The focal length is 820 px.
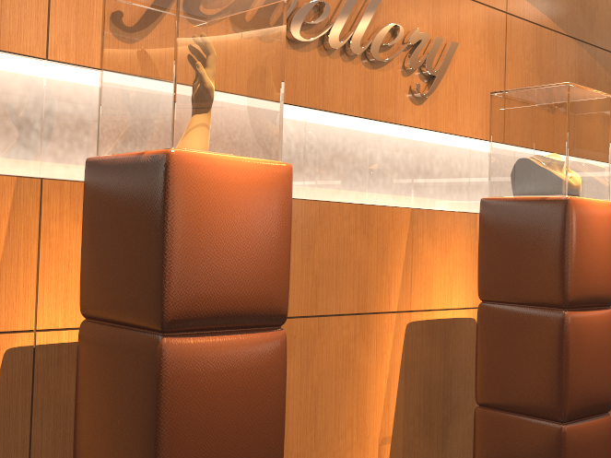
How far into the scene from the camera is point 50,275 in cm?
275

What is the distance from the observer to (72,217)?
9.20ft

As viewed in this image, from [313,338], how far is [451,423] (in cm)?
115

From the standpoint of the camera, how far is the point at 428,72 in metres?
4.12

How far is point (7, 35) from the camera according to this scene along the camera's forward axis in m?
2.63

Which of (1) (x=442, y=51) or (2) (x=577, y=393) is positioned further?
(1) (x=442, y=51)

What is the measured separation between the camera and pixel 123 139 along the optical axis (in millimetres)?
2338

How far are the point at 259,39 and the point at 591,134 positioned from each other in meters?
1.99

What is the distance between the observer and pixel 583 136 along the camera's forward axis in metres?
3.71

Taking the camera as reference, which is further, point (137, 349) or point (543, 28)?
point (543, 28)

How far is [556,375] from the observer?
3.59 meters

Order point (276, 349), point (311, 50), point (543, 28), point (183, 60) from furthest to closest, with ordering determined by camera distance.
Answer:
point (543, 28) → point (311, 50) → point (276, 349) → point (183, 60)

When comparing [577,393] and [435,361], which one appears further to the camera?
[435,361]

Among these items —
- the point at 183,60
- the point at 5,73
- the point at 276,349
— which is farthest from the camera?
the point at 5,73

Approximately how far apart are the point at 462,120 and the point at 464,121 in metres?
0.02

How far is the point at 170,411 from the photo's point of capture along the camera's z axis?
213cm

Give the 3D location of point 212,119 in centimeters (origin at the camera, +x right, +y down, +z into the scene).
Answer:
(-26, -30, 226)

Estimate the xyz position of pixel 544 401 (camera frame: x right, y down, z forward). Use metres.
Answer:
(1.04, 0.75, 3.63)

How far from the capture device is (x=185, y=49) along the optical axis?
2.19 m

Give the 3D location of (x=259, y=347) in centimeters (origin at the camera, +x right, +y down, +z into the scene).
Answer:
(-13, 34, 234)

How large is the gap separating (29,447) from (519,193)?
236 centimetres

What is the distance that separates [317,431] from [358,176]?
118 centimetres

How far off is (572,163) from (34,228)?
2.30 metres
